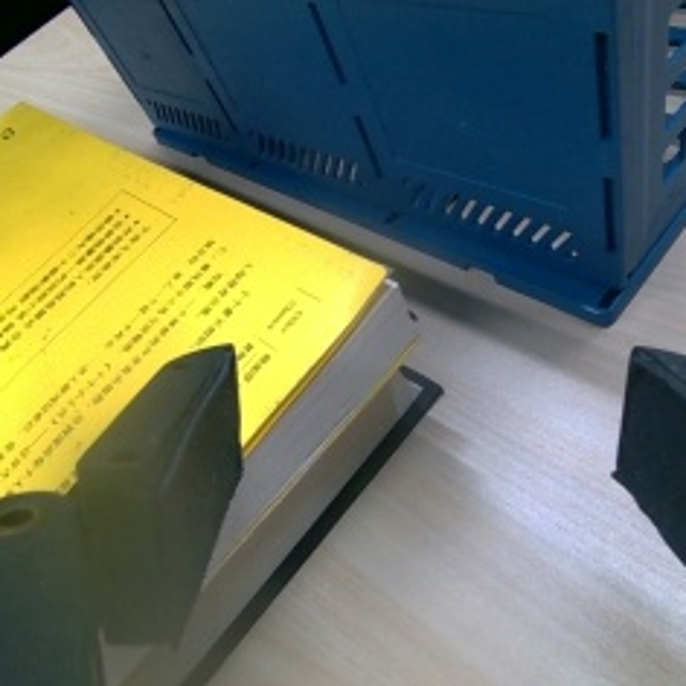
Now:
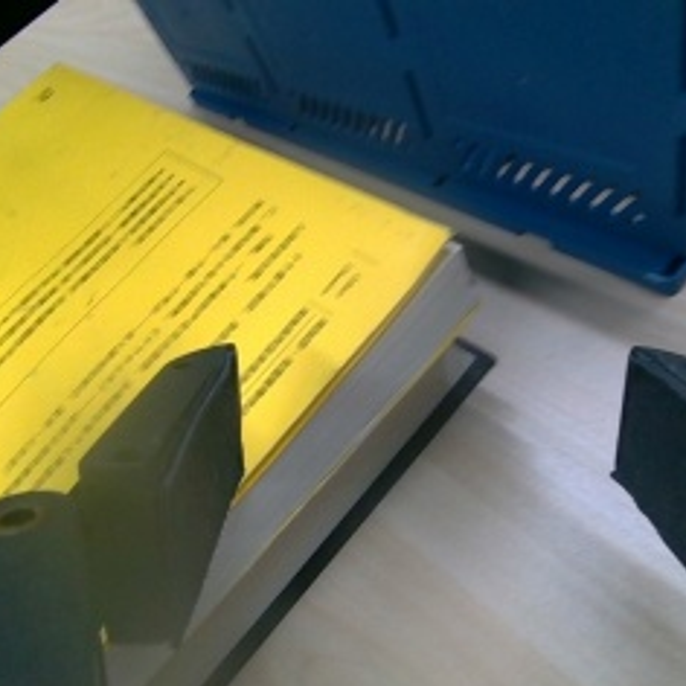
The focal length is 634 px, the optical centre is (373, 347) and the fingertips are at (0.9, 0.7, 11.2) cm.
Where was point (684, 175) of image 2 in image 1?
[610, 215]
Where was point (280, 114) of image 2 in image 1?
[240, 153]
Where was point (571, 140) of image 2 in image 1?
[510, 181]
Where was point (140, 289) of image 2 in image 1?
[95, 324]
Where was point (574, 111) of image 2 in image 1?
[509, 154]
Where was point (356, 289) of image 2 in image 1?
[299, 324]
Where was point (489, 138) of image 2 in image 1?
[435, 178]
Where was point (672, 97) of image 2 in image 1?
[595, 144]
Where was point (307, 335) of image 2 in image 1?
[252, 369]
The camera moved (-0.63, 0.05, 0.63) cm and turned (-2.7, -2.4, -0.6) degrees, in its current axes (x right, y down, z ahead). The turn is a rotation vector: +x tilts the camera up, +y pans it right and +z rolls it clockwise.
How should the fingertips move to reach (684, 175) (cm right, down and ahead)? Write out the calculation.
Match in image 1: (610, 215)
Lens distortion: small
Corrected for the turn = (610, 215) rotated by (2.7, 2.4, 0.6) degrees = (645, 184)
Disparity in x = 645 - 684 = -39 px
Pixels from centre = 645 - 373 = 272 px
Depth = (focal length * move right - pixels from centre * move ahead) / disparity = (634 * (-0.63) - 272 * 0.63) / (-39) = (-399.42 - 171.36) / (-39) = -570.78 / (-39) = 14.6 cm
Right of the camera = (x - centre x) * depth / focal length = (684 - 373) * 14.6 / 634 = 7.2 cm
Down from the camera = (y - centre y) * depth / focal length = (175 - 347) * 14.6 / 634 = -4.0 cm
From the fingertips = (right, down, depth) - fingertips = (7.2, -4.0, 14.6) - (0.9, 0.7, 11.2) = (6.3, -4.7, 3.4) cm
Between the fingers? no
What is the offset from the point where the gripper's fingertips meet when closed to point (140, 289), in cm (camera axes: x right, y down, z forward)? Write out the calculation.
Match in image 1: (95, 324)
Lens distortion: small, but there's too little parallax to triangulate reliably
Depth by eye ≈ 15.9 cm
Right of the camera = (x - centre x) * depth / focal length = (140 - 373) * 15.9 / 634 = -5.8 cm
Down from the camera = (y - centre y) * depth / focal length = (289 - 347) * 15.9 / 634 = -1.5 cm
From the fingertips = (right, down, depth) - fingertips = (-5.8, -1.5, 15.9) - (0.9, 0.7, 11.2) = (-6.7, -2.2, 4.7) cm
Between the fingers? no
